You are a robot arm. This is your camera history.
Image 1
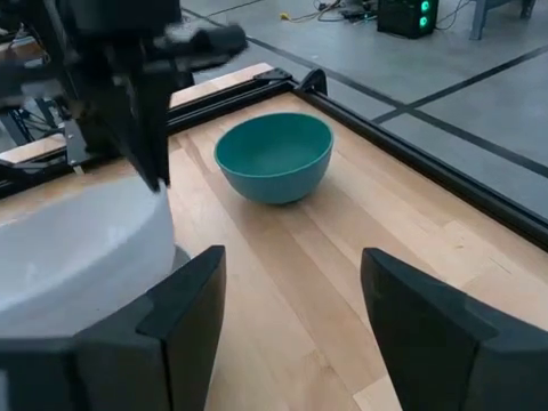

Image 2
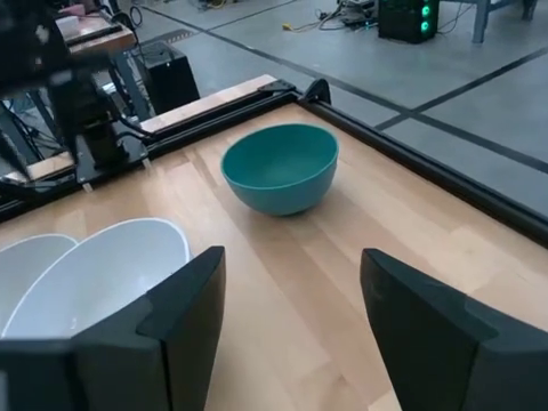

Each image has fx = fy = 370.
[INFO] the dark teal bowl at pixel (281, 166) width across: 6 inches
